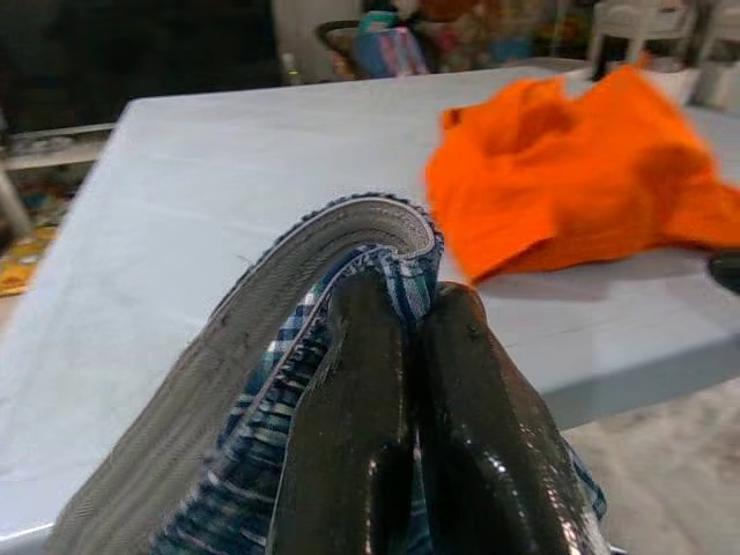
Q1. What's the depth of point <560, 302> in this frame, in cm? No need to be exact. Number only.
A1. 29

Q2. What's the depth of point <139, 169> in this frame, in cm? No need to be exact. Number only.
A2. 50

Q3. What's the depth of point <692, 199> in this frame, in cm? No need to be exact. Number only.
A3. 32

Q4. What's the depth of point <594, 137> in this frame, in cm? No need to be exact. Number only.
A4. 32

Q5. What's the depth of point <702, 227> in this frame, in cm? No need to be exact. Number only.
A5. 32

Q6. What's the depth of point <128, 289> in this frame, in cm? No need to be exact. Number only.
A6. 32

